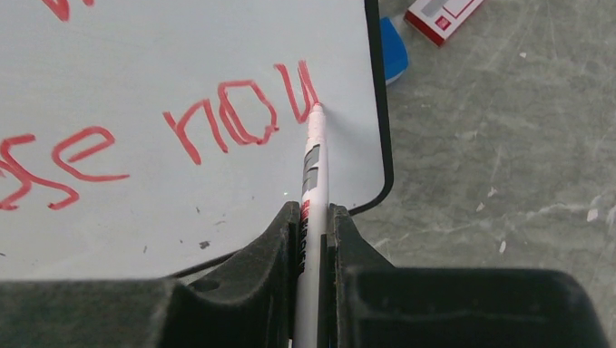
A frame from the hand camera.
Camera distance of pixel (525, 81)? 295 mm
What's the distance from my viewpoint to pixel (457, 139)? 285 mm
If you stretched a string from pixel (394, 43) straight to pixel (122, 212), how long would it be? 204 mm
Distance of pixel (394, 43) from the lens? 275 mm
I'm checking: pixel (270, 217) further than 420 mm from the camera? Nope
